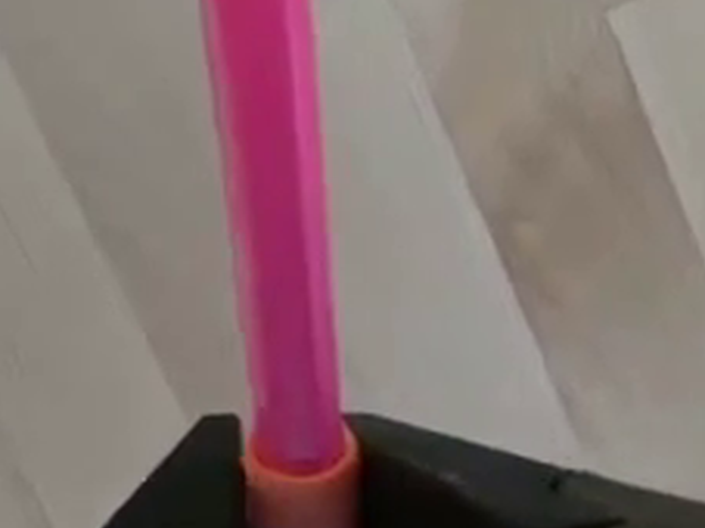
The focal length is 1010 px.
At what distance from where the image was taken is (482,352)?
27.6 centimetres

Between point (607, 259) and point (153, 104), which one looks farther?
point (607, 259)

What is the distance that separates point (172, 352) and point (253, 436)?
18.2 centimetres

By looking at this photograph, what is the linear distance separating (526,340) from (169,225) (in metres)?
0.100

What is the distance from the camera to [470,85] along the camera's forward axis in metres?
0.263

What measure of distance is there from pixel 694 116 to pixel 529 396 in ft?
0.274

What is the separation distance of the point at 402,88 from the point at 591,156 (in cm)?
5.2

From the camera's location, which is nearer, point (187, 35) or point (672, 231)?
point (187, 35)

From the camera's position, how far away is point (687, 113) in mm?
272

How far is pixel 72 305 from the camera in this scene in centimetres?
25.9

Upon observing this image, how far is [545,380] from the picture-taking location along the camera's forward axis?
280mm

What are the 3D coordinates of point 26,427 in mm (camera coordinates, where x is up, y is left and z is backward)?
(-45, 89, -263)

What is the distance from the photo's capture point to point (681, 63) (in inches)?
10.62

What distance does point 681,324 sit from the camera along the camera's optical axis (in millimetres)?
282

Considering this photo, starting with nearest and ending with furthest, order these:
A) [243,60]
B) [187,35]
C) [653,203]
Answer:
[243,60], [187,35], [653,203]

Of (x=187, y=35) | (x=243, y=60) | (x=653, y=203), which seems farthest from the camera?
(x=653, y=203)

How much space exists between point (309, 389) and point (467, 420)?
0.661 feet

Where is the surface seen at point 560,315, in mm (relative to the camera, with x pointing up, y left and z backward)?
(-14, -54, -277)

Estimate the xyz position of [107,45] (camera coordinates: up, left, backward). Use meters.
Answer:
(0.055, 0.062, -0.248)

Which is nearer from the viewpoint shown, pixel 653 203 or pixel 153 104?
pixel 153 104

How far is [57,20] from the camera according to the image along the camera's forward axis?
0.806ft

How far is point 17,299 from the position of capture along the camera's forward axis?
256mm

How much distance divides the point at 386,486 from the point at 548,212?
0.194 metres
